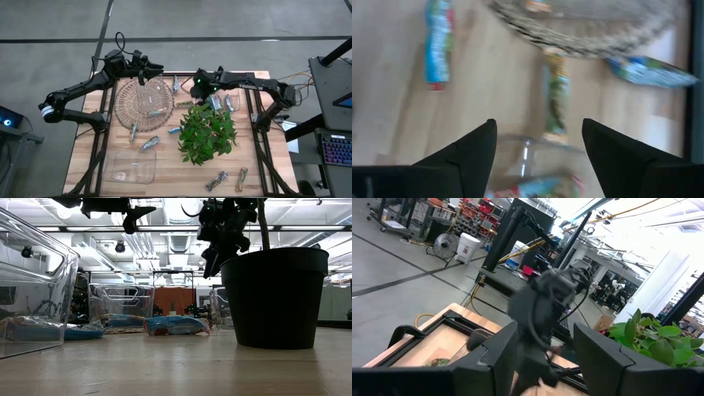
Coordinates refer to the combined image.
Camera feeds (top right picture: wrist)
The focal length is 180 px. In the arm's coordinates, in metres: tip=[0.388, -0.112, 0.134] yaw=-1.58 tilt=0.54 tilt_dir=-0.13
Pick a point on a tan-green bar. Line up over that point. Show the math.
Tan-green bar: pixel (555, 98)
Spot straight below the gripper: (526, 129)
Gap right in the image ≈ 0.036 m
Gap up in the image ≈ 0.040 m
Image right, in the arm's axes = (cos(yaw), sin(yaw)) = (cos(-1.58), sin(-1.58)) = (-0.009, -1.000)
Image up, in the arm's axes = (-sin(yaw), cos(yaw)) = (1.000, -0.009)
Move = gap right × image right + gap up × image up = 0.036 × (-0.009, -1.000) + 0.040 × (1.000, -0.009) = (0.040, -0.036) m
New position = tip + move = (0.388, -0.112) + (0.040, -0.036) = (0.428, -0.148) m
Length of the move = √(0.040² + (-0.036)²) = 0.054 m
Already lined up (within 0.02 m)? 0.054 ≥ 0.02, so no
